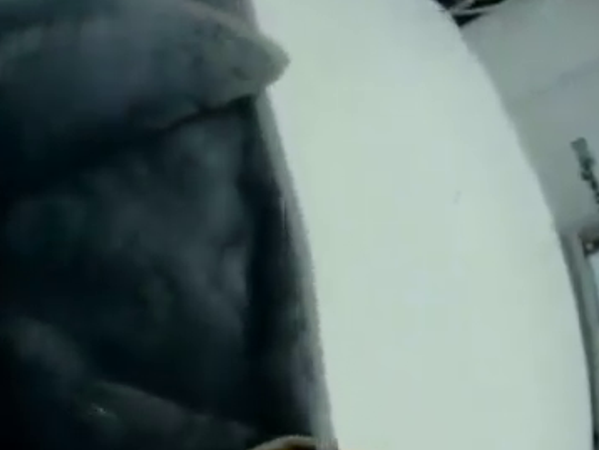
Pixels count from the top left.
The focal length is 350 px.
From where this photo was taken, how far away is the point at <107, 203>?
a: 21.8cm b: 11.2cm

b

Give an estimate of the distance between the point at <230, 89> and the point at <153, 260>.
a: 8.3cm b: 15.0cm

a

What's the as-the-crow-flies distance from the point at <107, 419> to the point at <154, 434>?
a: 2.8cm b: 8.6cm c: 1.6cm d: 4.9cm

c

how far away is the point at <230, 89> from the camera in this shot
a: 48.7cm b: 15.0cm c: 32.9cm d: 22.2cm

b

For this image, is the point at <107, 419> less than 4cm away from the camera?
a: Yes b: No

b

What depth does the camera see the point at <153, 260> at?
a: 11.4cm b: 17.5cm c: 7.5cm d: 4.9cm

a

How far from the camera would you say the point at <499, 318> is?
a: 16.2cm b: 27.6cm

b

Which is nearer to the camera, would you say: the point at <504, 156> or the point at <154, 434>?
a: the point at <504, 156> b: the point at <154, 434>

b

